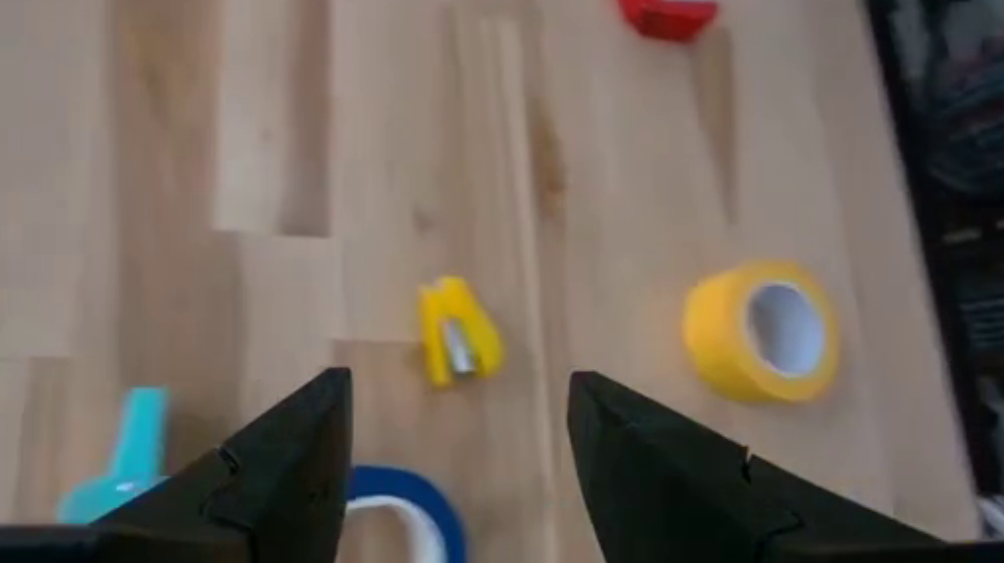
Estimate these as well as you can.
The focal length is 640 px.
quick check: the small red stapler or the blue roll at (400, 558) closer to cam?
The blue roll
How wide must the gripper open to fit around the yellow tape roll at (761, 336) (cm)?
Around 6.3 centimeters
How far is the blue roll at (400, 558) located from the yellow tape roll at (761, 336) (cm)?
Around 19.0 centimeters
